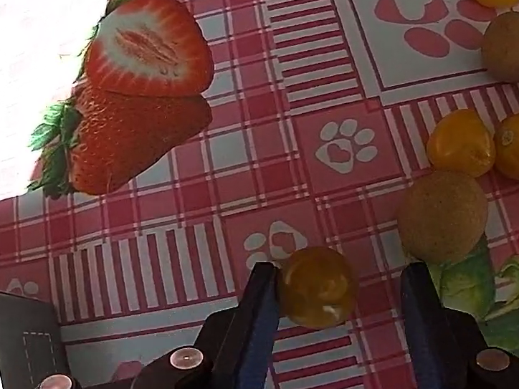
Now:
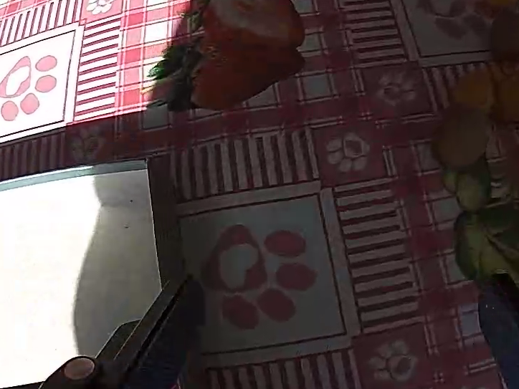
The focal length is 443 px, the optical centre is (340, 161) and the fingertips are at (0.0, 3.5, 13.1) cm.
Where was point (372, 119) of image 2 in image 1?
[310, 195]
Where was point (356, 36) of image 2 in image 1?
[287, 66]
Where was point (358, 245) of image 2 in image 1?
out of view
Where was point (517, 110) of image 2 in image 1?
out of view
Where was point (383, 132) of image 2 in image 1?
[328, 215]
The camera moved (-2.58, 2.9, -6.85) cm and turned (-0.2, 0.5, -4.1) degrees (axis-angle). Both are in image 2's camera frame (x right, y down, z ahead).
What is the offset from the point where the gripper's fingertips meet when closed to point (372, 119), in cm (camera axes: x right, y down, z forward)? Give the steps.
In image 1: (310, 195)
Lens distortion: small
Without the rotation = (310, 195) rotated by (0.2, -0.5, 4.1) degrees = (304, 191)
Parallax in y = 191 - 119 = 72 px
Pixels from centre = 191 - 161 = 30 px
Depth = (focal length × move down - pixels from centre × move ahead) / parallax = (443 × 2.9 - 30 × (-6.85)) / 72 = (1284.7 - (-205.5)) / 72 = 1490.2 / 72 = 20.7 cm
Right of the camera = (x - centre x) × depth / focal length = (372 - 340) × 20.7 / 443 = 1.5 cm
Down from the camera = (y - centre y) × depth / focal length = (119 - 161) × 20.7 / 443 = -2.0 cm
Offset = (right, down, depth) - fingertips = (1.5, -2.0, 20.7) - (0.0, 3.5, 13.1) = (1.5, -5.5, 7.6) cm
If I closed now, would that point be between the fingertips? no
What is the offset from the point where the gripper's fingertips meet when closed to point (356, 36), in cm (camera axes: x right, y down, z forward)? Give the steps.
In image 1: (287, 66)
Lens distortion: small
Without the rotation = (287, 66) rotated by (0.2, -0.5, 4.1) degrees = (290, 61)
Parallax in x = 290 - 356 = -66 px
Pixels from centre = 290 - 340 = -50 px
Depth = (focal length × move right - pixels from centre × move ahead) / parallax = (443 × (-2.58) - (-50) × (-6.85)) / (-66) = (-1142.94 - 342.5) / (-66) = -1485.44 / (-66) = 22.5 cm
Right of the camera ≈ 0.8 cm
Down from the camera ≈ -6.5 cm
Offset = (right, down, depth) - fingertips = (0.8, -6.5, 22.5) - (0.0, 3.5, 13.1) = (0.8, -10.0, 9.4) cm
If I closed now, would that point be between the fingertips? no
